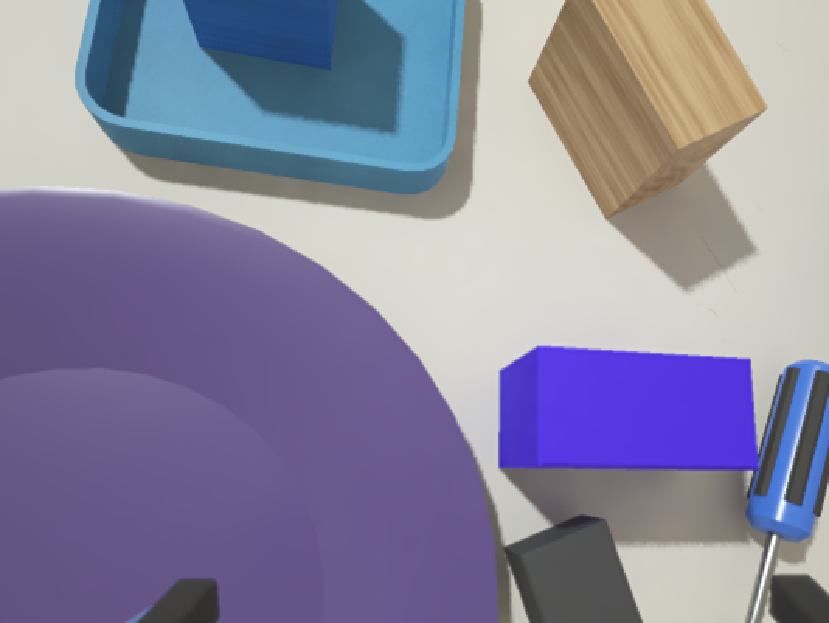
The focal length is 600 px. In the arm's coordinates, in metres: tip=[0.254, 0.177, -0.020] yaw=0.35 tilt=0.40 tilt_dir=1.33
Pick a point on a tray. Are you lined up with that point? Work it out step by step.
Tray: at (277, 98)
Going straight down, the gripper lands at: (437, 547)
Error right in the image ~ -0.055 m
Error up in the image ~ 0.148 m
Image right, in the arm's axes = (cos(yaw), sin(yaw)) = (cos(0.35), sin(0.35)) = (0.939, 0.343)
Image up, in the arm's axes = (-sin(yaw), cos(yaw)) = (-0.343, 0.939)
Move = error right * image right + error up * image up = -0.055 * (0.939, 0.343) + 0.148 * (-0.343, 0.939) = (-0.102, 0.120) m
Goal = tip + move = (0.254, 0.177) + (-0.102, 0.120) = (0.152, 0.297) m
Distance to move = sqrt((-0.102)**2 + 0.120**2) = 0.157 m
Lined up (within 0.02 m)? 0.157 >= 0.02, so no
